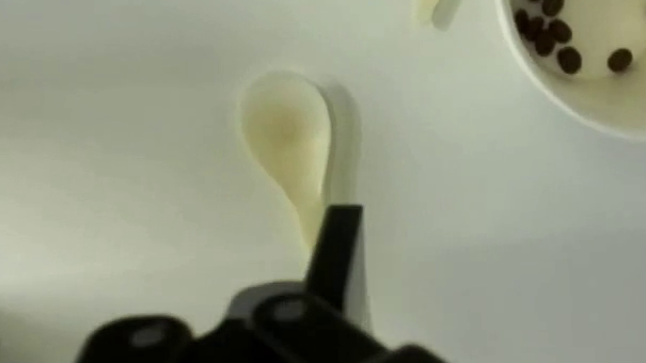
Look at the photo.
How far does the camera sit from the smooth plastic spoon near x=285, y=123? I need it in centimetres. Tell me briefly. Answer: It's roughly 32.4 centimetres from the lens.
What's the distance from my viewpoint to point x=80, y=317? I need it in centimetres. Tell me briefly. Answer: It's roughly 34.9 centimetres from the lens.
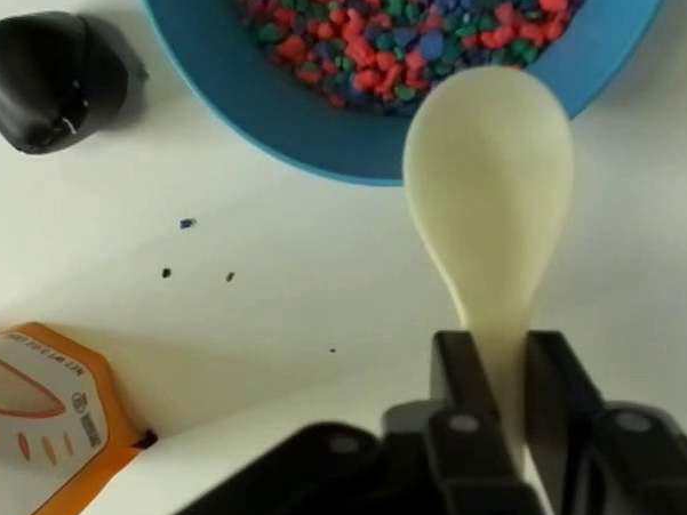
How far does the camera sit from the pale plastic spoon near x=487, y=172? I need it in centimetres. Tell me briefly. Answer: It's roughly 17.3 centimetres from the lens.
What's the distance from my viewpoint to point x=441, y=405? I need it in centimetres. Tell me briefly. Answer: It's roughly 14.1 centimetres from the lens.
